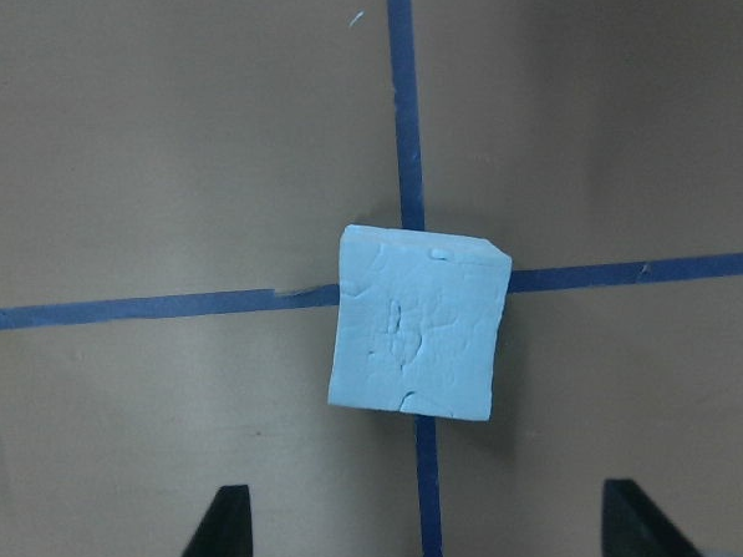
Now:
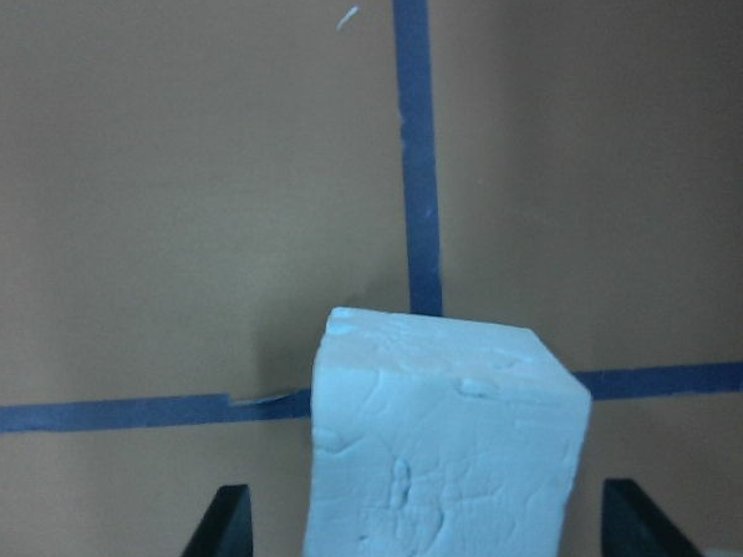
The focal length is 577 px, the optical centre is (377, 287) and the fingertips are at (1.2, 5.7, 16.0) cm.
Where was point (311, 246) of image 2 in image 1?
[332, 181]
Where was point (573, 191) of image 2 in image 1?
[515, 140]
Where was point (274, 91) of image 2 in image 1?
[306, 71]
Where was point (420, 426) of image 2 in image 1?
[406, 279]
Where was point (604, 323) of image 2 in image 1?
[538, 235]
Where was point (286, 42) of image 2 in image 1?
[314, 36]
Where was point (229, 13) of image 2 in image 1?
[275, 16]
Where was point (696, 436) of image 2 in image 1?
[606, 316]
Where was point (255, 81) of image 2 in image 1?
[293, 64]
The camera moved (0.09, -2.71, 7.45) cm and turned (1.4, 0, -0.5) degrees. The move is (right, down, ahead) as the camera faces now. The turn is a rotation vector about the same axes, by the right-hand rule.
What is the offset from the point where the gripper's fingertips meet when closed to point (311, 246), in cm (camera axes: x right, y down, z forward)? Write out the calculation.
Same point in image 1: (332, 181)
Lens distortion: small
Without the rotation = (332, 181) rotated by (-1.4, 0, 0.5) degrees = (333, 195)
Disparity in y = 195 - 246 = -51 px
Pixels from centre = 195 - 287 = -92 px
Depth = (focal length · move down - pixels from centre · move ahead) / disparity = (577 · (-2.71) - (-92) · 7.45) / (-51) = (-1563.67 - (-685.4)) / (-51) = -878.27 / (-51) = 17.2 cm
Right of the camera = (x - centre x) · depth / focal length = (311 - 377) · 17.2 / 577 = -2.0 cm
Down from the camera = (y - centre y) · depth / focal length = (246 - 287) · 17.2 / 577 = -1.2 cm
From the fingertips = (right, down, depth) - fingertips = (-2.0, -1.2, 17.2) - (1.2, 5.7, 16.0) = (-3.2, -6.9, 1.2) cm
If I closed now, would that point be between the fingertips? no
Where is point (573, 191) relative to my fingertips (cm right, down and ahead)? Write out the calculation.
Same point in image 1: (515, 140)
Lens distortion: small
Without the rotation = (515, 140) rotated by (-1.4, 0, 0.5) degrees = (515, 156)
Disparity in x = 515 - 573 = -58 px
Pixels from centre = 515 - 377 = 138 px
Depth = (focal length · move right - pixels from centre · move ahead) / disparity = (577 · 0.09 - 138 · 7.45) / (-58) = (51.93 - 1028.1) / (-58) = -976.17 / (-58) = 16.8 cm
Right of the camera = (x - centre x) · depth / focal length = (573 - 377) · 16.8 / 577 = 5.7 cm
Down from the camera = (y - centre y) · depth / focal length = (191 - 287) · 16.8 / 577 = -2.8 cm
From the fingertips = (right, down, depth) - fingertips = (5.7, -2.8, 16.8) - (1.2, 5.7, 16.0) = (4.5, -8.5, 0.8) cm
If I closed now, would that point be between the fingertips? no
